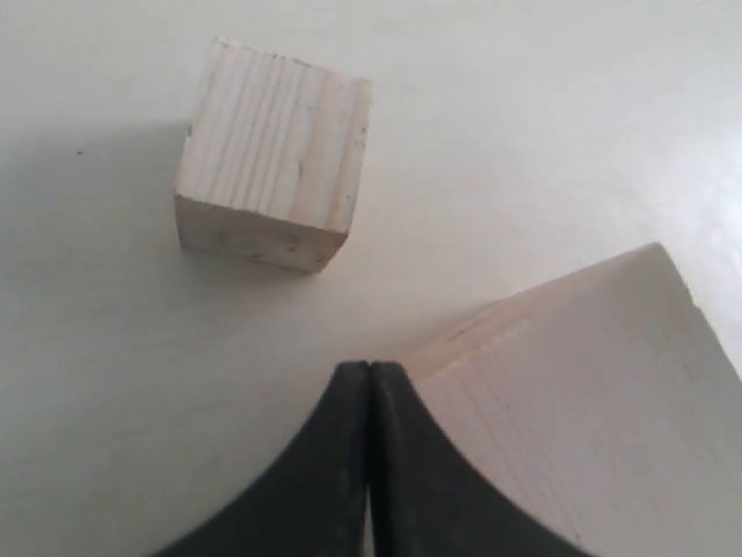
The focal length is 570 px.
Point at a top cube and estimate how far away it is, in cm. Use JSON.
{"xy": [267, 185], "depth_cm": 15.7}
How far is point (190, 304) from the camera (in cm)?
19.1
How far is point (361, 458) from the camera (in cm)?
8.7
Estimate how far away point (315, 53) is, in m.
0.229
